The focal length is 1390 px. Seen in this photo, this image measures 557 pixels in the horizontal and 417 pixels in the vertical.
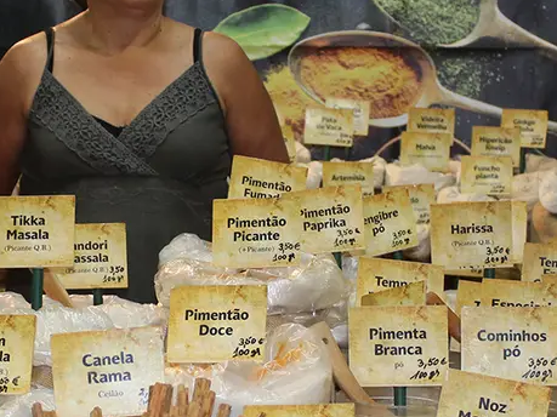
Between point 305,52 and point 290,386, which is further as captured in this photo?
point 305,52

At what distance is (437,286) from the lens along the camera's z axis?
2268mm

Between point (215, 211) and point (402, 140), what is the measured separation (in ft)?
6.95

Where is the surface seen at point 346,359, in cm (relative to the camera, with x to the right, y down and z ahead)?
(10, 22, 200)

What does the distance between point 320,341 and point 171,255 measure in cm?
44

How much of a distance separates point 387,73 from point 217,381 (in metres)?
3.63

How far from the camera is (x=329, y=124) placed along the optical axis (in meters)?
3.84

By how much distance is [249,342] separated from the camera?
70.3 inches

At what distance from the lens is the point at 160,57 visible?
287cm

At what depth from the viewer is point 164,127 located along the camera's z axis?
2825mm

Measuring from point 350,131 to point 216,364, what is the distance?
210cm

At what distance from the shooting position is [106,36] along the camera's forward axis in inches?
113

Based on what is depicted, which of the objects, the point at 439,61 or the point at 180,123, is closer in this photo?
the point at 180,123

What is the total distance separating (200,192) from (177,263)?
730mm

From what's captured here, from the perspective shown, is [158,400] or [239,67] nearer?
[158,400]

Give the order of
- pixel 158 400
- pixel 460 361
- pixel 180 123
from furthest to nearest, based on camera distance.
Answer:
pixel 180 123 > pixel 460 361 > pixel 158 400

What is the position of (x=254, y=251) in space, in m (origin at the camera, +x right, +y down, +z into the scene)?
(-0.04, 0.06, 2.07)

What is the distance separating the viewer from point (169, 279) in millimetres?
2152

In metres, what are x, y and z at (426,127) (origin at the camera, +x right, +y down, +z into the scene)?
(0.47, -0.26, 4.52)

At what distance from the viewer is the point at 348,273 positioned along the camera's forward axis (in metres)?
2.42

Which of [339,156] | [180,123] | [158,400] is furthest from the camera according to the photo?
[339,156]

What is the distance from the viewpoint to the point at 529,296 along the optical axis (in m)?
1.93

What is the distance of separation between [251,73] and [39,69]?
0.44m
